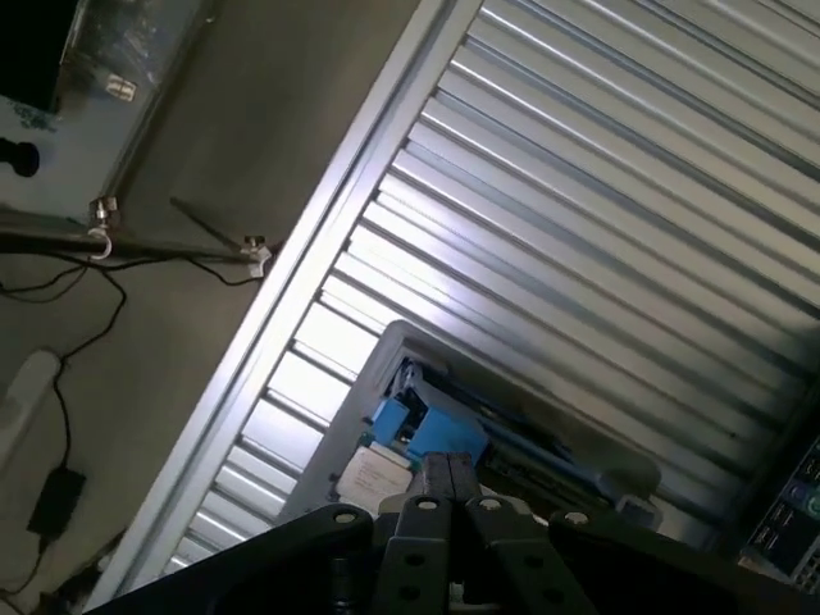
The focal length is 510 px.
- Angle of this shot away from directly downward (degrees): 3
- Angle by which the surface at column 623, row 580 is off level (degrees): 41
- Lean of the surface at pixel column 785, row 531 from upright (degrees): 2
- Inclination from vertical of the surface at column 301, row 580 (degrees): 43
